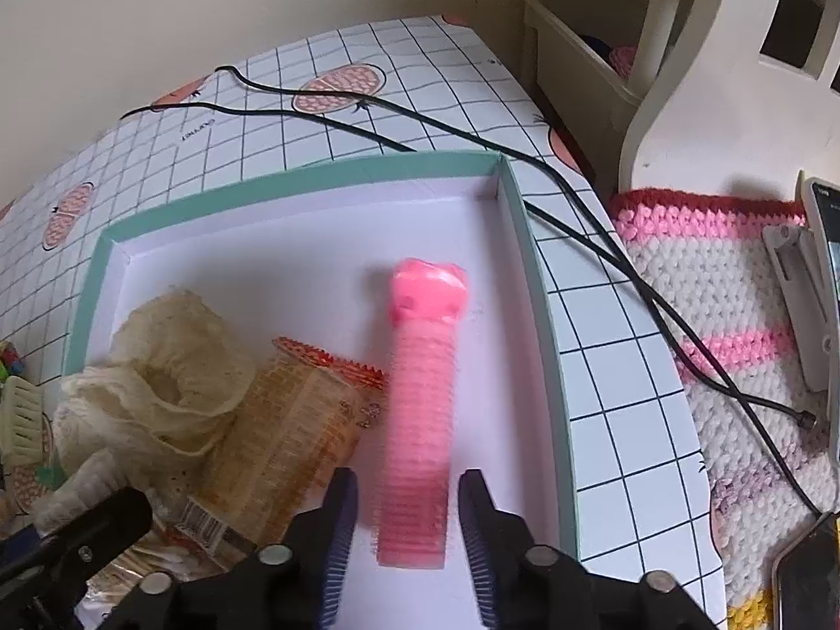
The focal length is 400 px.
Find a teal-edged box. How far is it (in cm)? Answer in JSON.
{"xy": [546, 371], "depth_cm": 14.2}
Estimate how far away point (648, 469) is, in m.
0.147
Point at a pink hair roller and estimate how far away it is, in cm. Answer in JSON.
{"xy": [419, 409], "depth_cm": 12.9}
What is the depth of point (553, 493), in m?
0.134
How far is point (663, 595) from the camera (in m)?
0.058
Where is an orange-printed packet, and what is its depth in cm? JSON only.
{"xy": [291, 429], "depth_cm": 13.9}
